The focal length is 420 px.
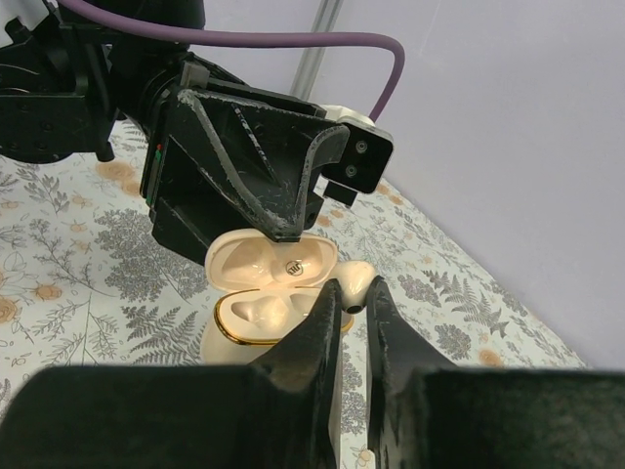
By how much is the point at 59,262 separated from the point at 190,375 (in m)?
0.474

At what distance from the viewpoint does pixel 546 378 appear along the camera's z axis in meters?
0.032

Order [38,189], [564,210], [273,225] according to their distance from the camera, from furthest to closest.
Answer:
[564,210] → [38,189] → [273,225]

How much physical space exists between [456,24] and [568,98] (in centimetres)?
22.4

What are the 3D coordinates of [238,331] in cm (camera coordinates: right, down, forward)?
(-2.2, 3.0, 13.2)

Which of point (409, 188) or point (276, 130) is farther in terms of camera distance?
point (409, 188)

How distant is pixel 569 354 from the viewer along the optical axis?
2.044 ft

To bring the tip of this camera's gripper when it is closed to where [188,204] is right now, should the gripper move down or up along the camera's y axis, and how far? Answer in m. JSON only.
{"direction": "up", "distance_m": 0.033}

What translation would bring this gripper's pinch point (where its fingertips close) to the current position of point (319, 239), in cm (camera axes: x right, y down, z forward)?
(-1.2, -1.8, 1.5)

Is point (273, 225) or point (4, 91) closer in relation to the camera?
point (273, 225)

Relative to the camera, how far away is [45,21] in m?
0.248

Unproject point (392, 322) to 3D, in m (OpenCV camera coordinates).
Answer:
(0.019, 0.021, 0.101)

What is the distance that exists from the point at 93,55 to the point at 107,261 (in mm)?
271

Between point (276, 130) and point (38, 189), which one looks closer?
point (276, 130)

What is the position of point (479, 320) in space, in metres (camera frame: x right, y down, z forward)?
(0.249, 0.129, 0.606)

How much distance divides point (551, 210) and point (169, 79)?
594mm

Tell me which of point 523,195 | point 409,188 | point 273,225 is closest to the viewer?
point 273,225

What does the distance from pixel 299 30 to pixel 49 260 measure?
0.659 m

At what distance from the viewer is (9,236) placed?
44.8 centimetres

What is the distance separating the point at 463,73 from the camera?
0.685 meters

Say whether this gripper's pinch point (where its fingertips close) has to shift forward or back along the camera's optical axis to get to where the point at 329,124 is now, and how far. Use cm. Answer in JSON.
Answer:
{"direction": "forward", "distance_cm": 8.6}

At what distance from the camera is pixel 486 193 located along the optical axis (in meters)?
0.698

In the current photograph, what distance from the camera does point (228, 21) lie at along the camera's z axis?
0.755 m

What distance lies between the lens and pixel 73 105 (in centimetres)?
24.4

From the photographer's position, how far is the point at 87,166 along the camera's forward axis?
0.567m

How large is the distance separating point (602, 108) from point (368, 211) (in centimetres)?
38.0

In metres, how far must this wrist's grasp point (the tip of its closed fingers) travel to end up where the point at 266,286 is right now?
0.031
